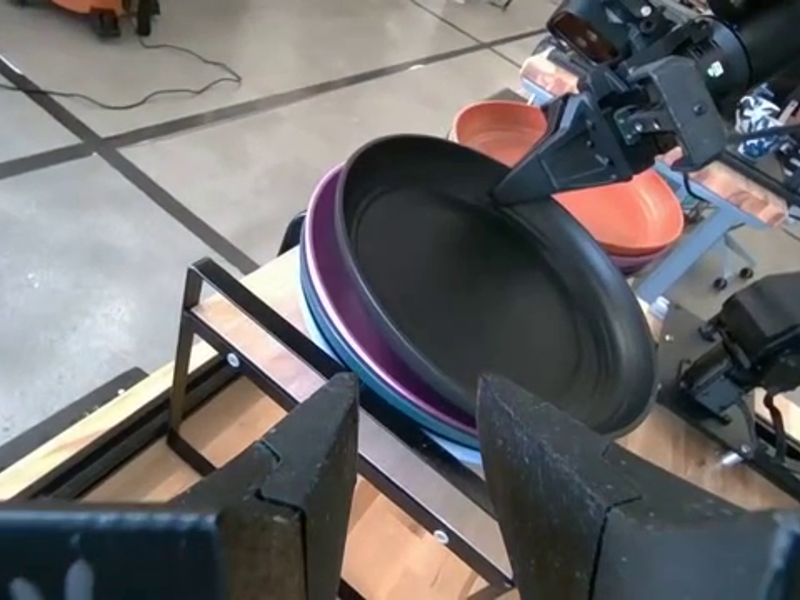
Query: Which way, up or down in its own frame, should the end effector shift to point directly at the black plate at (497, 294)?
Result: down
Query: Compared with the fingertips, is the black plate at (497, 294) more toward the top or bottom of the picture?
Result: top
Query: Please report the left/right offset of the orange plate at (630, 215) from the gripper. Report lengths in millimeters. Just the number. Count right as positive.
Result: 184
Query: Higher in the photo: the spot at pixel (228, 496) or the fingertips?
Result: the fingertips
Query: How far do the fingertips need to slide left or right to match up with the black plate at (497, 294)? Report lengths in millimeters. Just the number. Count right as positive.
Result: 60
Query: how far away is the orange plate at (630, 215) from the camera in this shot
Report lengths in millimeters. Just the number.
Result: 413
